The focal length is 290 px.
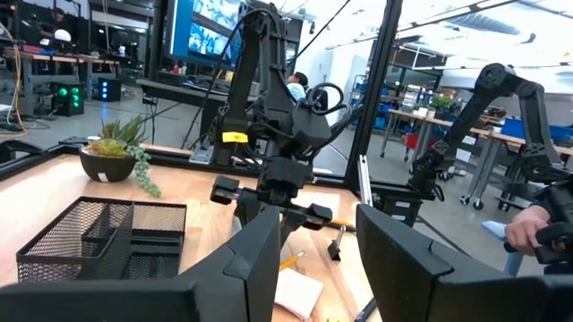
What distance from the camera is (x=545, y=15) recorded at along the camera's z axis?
3527 mm

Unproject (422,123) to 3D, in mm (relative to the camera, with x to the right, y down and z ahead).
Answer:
(1718, -528, 3724)

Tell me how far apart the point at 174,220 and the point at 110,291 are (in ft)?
1.399

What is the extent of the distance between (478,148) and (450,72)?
1.629 m

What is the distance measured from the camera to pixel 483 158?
3223 mm

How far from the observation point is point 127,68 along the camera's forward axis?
4.333 m

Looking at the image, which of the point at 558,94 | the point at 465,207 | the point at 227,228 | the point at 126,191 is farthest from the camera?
the point at 558,94

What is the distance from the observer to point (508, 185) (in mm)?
3122

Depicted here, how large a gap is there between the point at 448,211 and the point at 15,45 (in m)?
4.971

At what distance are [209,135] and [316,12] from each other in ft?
14.104

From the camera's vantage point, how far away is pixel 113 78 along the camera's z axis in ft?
14.039

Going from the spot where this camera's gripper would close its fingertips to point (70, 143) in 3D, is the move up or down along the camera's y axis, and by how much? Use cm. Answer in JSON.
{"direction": "up", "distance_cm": 7.0}

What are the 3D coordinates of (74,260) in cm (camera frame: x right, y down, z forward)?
(-16.1, 7.2, 21.7)

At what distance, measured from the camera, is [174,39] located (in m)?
1.093

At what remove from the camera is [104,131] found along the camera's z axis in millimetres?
608

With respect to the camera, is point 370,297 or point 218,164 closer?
point 370,297

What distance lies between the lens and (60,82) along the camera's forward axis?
3.720m

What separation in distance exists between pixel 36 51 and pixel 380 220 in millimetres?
4574

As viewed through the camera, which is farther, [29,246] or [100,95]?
[100,95]

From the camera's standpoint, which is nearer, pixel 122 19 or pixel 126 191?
pixel 126 191

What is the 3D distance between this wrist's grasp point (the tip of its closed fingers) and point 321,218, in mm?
334

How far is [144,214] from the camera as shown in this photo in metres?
0.422

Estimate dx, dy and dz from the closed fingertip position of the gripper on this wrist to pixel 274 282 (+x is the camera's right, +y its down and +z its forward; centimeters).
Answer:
(-1.4, 1.7, -2.1)

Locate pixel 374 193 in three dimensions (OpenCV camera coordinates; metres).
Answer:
(0.245, 0.082, 0.827)

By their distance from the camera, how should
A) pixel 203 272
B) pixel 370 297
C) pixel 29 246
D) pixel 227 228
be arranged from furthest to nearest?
pixel 227 228 → pixel 370 297 → pixel 29 246 → pixel 203 272

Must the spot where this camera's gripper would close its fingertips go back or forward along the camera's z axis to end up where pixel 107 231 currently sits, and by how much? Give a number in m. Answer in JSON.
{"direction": "forward", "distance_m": 0.202}

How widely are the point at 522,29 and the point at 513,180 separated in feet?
6.432
